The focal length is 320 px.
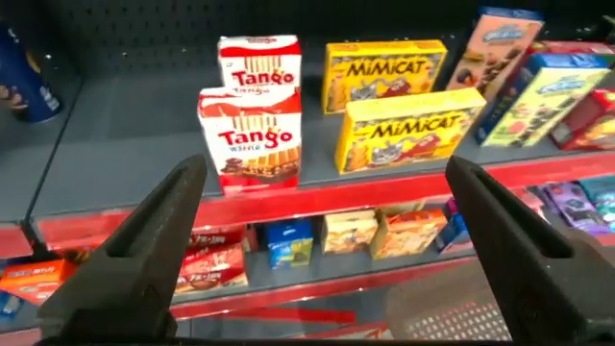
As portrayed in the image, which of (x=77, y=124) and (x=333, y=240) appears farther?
(x=333, y=240)

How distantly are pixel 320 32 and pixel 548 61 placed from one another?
13.90 inches

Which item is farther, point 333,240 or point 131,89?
point 333,240

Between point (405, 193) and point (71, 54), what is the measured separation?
23.13 inches

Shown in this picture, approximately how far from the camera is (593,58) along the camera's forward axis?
394 mm

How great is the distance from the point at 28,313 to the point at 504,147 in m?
1.015

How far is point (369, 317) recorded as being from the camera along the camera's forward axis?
1.114 m

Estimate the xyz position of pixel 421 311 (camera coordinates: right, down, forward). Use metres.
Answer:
(0.170, 0.204, 0.464)

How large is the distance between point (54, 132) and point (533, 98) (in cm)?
68.6

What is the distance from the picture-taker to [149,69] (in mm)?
571

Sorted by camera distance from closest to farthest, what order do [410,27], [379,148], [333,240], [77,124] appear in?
1. [379,148]
2. [77,124]
3. [410,27]
4. [333,240]

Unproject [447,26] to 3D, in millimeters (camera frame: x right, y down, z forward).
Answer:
(276, -288, 614)

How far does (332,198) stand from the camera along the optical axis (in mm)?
444

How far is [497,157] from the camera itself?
1.587 feet

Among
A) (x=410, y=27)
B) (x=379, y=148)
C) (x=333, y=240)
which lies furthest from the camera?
(x=333, y=240)

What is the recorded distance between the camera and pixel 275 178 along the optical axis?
1.297 ft

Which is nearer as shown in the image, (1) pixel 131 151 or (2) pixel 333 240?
(1) pixel 131 151

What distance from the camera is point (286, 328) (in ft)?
3.576

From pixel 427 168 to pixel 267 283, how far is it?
499 millimetres

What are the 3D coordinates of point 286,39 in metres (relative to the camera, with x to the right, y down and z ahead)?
(-0.024, -0.171, 0.403)

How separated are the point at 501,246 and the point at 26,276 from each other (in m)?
0.779

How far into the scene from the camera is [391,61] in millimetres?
467

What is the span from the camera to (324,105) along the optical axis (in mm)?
515
